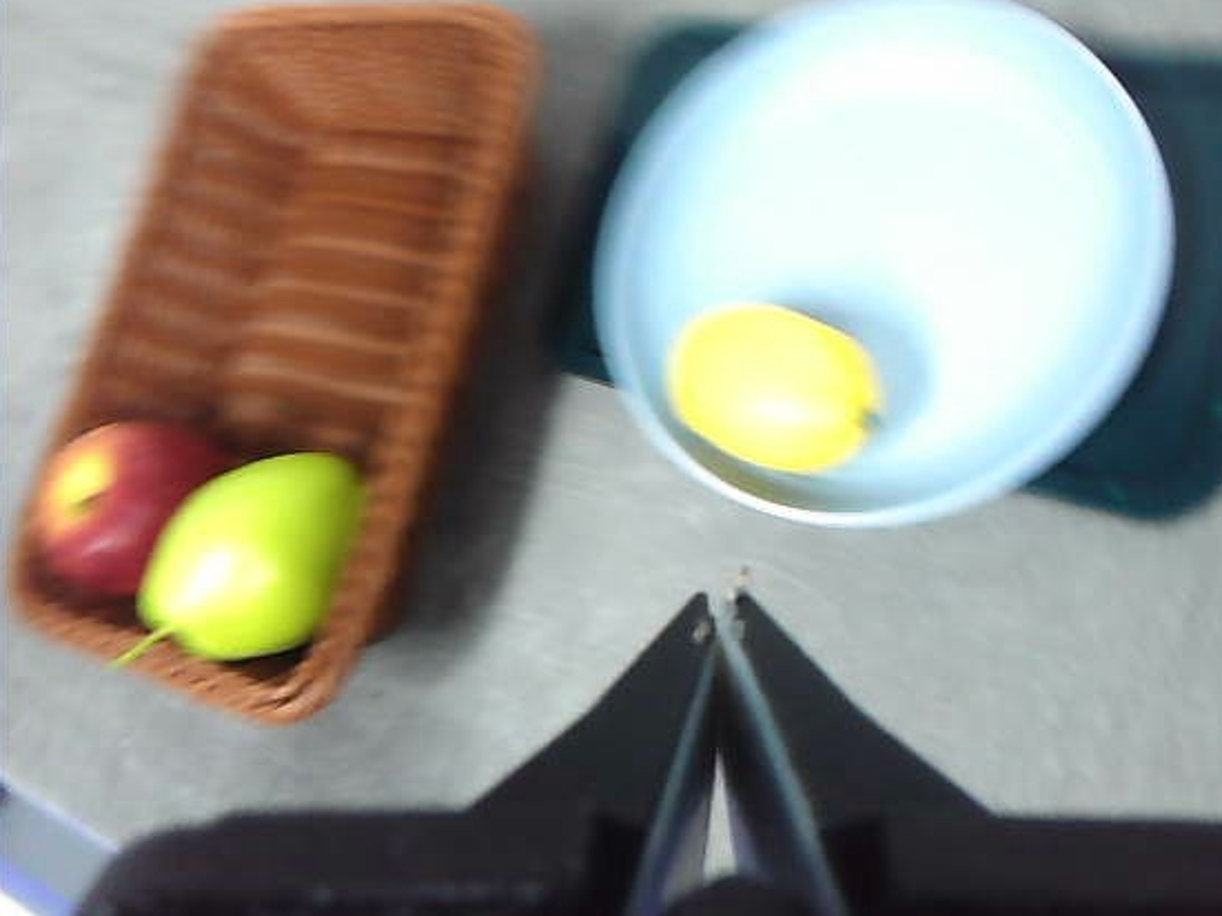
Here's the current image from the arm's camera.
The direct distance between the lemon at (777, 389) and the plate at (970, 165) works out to 12 centimeters.
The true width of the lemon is 5 centimeters.
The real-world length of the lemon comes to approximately 8 centimeters.
